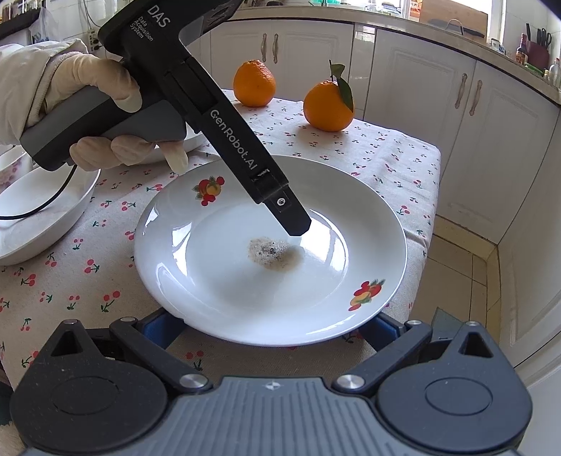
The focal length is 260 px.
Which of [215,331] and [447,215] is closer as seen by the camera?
[215,331]

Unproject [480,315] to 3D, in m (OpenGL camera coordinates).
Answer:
(0.751, -0.312, -0.745)

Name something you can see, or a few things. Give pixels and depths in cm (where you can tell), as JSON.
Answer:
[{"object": "brown stain", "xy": [273, 255], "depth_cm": 16.7}, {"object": "white bowl", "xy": [42, 212]}, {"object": "plate", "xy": [228, 294], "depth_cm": 14.2}]

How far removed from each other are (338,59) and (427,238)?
37.76 inches

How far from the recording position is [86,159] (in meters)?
0.14

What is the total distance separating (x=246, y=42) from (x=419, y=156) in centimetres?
108.6

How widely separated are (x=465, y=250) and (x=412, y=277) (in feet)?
3.62

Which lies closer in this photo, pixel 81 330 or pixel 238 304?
pixel 81 330

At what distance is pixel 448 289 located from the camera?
843 mm

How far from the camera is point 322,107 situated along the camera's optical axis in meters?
0.36

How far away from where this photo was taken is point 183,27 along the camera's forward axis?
104 mm

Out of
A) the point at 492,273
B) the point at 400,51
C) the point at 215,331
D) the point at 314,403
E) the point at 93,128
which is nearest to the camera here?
the point at 314,403

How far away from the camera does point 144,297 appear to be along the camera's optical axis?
15.6 cm

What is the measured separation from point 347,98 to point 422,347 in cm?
35.6

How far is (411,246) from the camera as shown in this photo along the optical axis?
0.21 metres

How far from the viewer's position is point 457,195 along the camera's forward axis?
3.024ft

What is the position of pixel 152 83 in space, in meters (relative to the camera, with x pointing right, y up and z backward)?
(-0.077, 0.089, -0.132)

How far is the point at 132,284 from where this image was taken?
16.2cm
